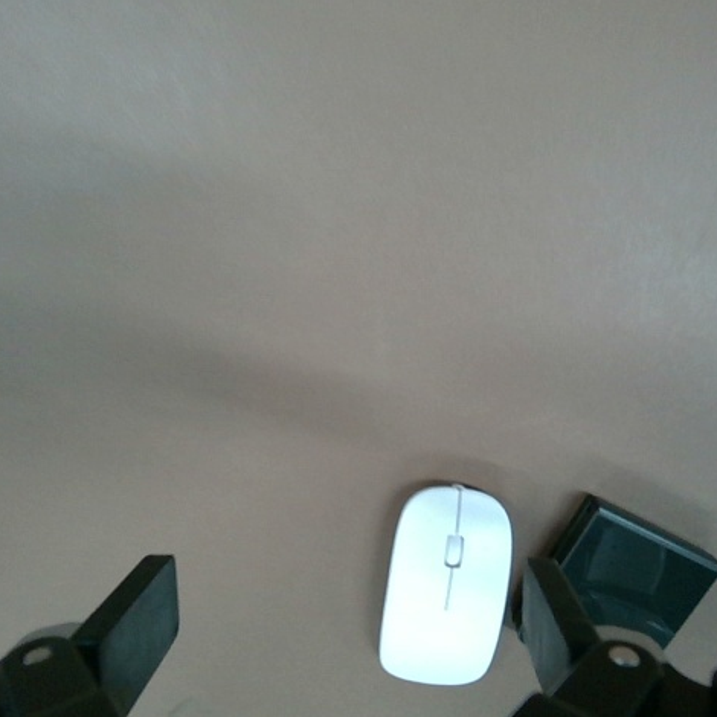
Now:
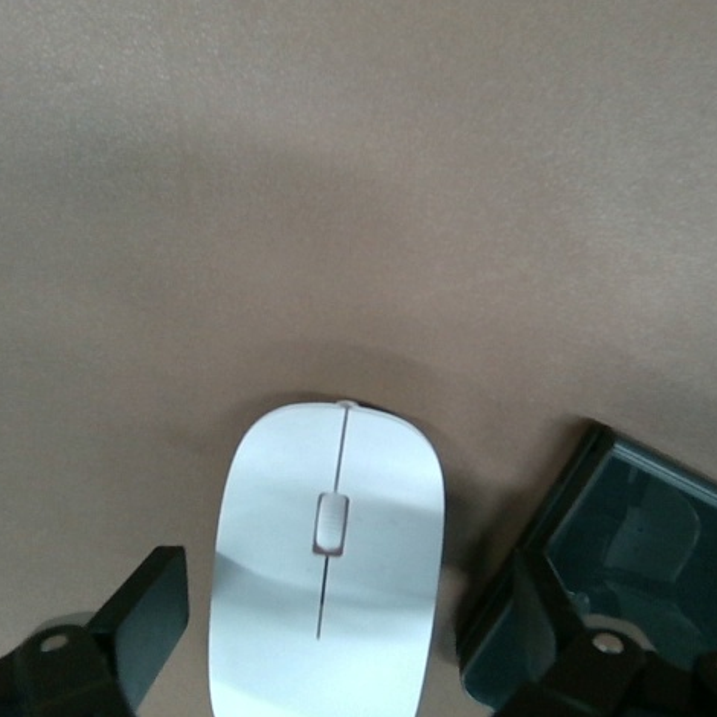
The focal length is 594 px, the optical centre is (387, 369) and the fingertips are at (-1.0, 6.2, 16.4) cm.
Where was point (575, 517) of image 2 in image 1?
[576, 550]
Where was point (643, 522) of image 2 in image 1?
[613, 552]
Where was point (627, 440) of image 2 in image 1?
[606, 504]
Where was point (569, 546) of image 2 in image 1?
[574, 564]
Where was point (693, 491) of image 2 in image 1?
[641, 533]
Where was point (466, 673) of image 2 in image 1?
[519, 632]
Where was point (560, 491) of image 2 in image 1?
[569, 534]
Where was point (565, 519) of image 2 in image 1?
[571, 551]
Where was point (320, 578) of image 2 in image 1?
[447, 579]
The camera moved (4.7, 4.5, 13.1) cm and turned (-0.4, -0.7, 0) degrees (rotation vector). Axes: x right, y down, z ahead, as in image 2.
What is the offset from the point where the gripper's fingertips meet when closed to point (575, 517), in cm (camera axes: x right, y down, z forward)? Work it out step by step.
Match in image 1: (576, 550)
Lens distortion: small, but the shift is too small to rely on once the turn is undone
Depth ~ 14.6 cm
Right of the camera = (x - centre x) * depth / focal length = (575 - 387) * 14.6 / 594 = 4.6 cm
Down from the camera = (y - centre y) * depth / focal length = (517 - 369) * 14.6 / 594 = 3.6 cm
Offset = (right, down, depth) - fingertips = (4.6, 3.6, 14.6) - (-1.0, 6.2, 16.4) = (5.6, -2.6, -1.8) cm
Between the fingers? no
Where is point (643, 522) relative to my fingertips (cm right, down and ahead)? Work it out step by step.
Match in image 1: (613, 552)
Lens distortion: small, but the shift is too small to rely on once the turn is undone
Depth ~ 14.6 cm
Right of the camera = (x - centre x) * depth / focal length = (643 - 387) * 14.6 / 594 = 6.3 cm
Down from the camera = (y - centre y) * depth / focal length = (522 - 369) * 14.6 / 594 = 3.8 cm
Offset = (right, down, depth) - fingertips = (6.3, 3.8, 14.6) - (-1.0, 6.2, 16.4) = (7.3, -2.4, -1.8) cm
Between the fingers? no
